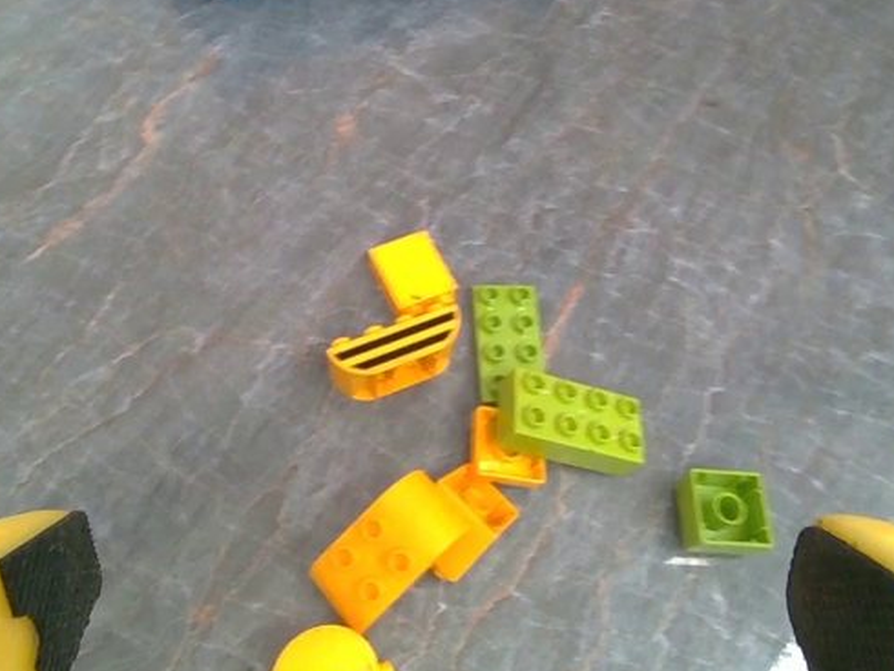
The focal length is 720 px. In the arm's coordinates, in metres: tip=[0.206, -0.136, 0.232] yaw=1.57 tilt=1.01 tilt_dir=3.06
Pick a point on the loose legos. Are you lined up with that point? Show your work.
Loose legos: pixel (491, 423)
Where the gripper would land if lowered straight down: (384, 660)
Gap right in the image ≈ 0.046 m
Gap up in the image ≈ 0.097 m
Image right, in the arm's axes = (cos(yaw), sin(yaw)) = (cos(1.57), sin(1.57)) = (0.001, 1.000)
Image up, in the arm's axes = (-sin(yaw), cos(yaw)) = (-1.000, 0.001)
Move = gap right · image right + gap up · image up = 0.046 · (0.001, 1.000) + 0.097 · (-1.000, 0.001) = (-0.097, 0.046) m
Goal = tip + move = (0.206, -0.136) + (-0.097, 0.046) = (0.109, -0.090) m
Distance to move = √((-0.097)² + 0.046²) = 0.107 m
Lined up (within 0.02 m)? 0.107 ≥ 0.02, so no
